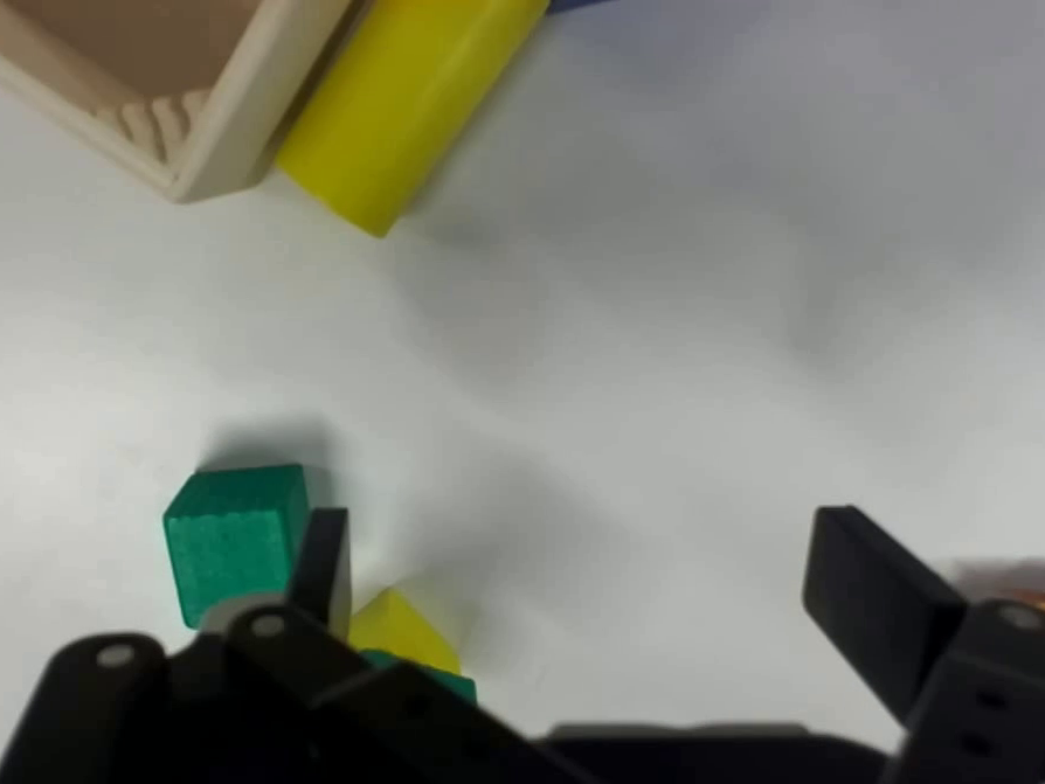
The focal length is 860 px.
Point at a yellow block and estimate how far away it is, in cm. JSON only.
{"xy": [428, 54], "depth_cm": 16.6}
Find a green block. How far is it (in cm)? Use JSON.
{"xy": [241, 510], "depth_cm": 19.5}
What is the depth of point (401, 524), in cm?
22.7
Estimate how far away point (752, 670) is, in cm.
23.9
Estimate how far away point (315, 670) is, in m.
0.103
